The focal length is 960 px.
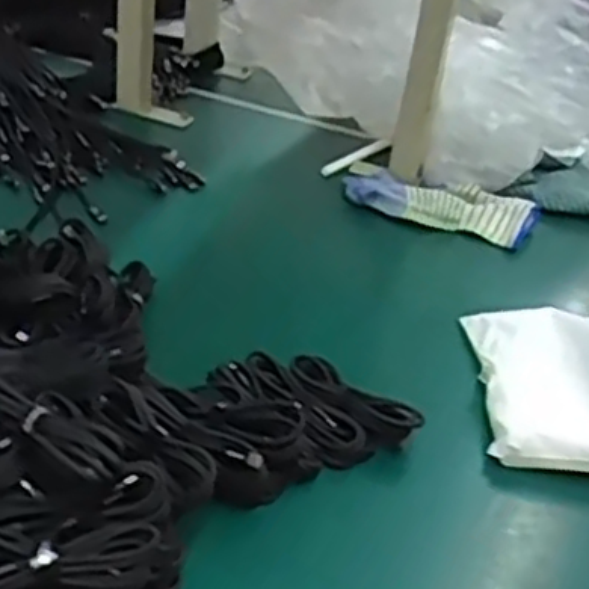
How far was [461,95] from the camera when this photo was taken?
1017mm

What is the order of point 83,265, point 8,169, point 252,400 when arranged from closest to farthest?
point 252,400 → point 83,265 → point 8,169

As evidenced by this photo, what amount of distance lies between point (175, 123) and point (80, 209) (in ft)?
0.756

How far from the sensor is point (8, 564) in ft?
1.612

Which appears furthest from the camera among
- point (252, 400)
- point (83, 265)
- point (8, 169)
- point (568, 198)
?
point (568, 198)

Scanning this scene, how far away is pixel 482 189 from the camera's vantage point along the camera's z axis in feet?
3.380

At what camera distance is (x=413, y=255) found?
3.291 ft

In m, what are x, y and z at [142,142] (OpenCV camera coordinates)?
(-0.166, -0.166, 1.046)

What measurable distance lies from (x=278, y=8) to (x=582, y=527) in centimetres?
62.6

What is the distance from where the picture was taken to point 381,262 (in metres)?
1.011

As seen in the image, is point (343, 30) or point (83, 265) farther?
point (343, 30)

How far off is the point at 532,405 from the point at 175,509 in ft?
0.925

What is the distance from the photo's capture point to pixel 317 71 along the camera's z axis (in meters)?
1.044

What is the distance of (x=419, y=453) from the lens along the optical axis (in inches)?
27.72

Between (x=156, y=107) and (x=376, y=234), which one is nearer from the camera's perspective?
(x=376, y=234)

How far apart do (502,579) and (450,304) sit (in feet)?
1.457

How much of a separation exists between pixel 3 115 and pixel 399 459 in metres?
0.595

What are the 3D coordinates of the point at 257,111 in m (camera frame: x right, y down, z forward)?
(-0.046, -0.227, 1.188)

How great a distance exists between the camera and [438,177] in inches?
42.41

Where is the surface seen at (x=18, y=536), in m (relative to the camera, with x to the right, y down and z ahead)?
(-0.148, 0.130, 0.504)

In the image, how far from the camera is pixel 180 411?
632mm

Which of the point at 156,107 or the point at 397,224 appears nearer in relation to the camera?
the point at 397,224

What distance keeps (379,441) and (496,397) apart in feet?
0.342
